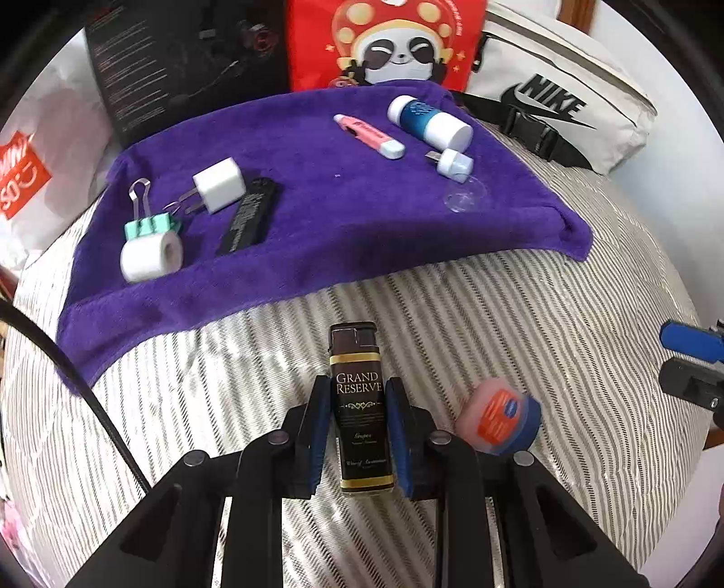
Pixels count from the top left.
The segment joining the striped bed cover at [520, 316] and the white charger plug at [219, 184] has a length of 20.7 centimeters.
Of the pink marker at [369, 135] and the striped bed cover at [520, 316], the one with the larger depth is the pink marker.
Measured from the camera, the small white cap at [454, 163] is 17.6 centimeters away.
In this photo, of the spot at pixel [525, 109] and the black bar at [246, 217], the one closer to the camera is the black bar at [246, 217].
